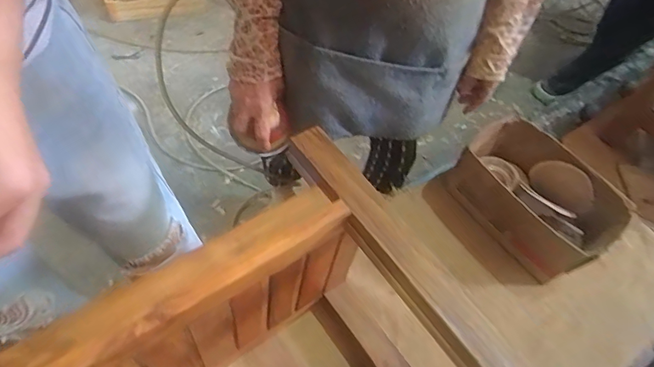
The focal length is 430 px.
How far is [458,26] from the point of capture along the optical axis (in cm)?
60.8

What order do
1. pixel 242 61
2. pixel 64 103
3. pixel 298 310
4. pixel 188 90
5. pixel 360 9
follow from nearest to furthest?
pixel 64 103 → pixel 360 9 → pixel 242 61 → pixel 298 310 → pixel 188 90

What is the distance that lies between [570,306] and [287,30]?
0.699 m

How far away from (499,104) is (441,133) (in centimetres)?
35.8

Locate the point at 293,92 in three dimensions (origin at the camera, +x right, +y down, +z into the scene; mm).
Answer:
(-51, -140, 663)

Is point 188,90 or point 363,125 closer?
point 363,125

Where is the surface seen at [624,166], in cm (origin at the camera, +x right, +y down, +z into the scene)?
(71.3, -4.0, 103.9)

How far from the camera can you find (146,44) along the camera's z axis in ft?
5.454

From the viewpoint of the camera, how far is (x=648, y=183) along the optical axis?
0.973m

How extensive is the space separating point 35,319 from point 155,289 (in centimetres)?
22.5

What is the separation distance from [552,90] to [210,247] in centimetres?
165.6

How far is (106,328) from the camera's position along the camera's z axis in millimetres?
396

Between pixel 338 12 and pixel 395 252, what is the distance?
30.9cm

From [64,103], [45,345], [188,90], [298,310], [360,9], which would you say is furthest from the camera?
[188,90]

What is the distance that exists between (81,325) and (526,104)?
175.2 centimetres

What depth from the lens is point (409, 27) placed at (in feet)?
1.839

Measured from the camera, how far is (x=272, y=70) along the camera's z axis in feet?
2.039

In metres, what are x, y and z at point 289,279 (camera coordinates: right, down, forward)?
(-0.045, 0.118, 0.531)

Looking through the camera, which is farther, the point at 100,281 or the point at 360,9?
the point at 100,281

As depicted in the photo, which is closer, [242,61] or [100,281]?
[242,61]

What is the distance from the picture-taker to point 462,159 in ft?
2.767

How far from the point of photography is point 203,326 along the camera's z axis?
0.476 metres

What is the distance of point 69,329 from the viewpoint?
396 millimetres
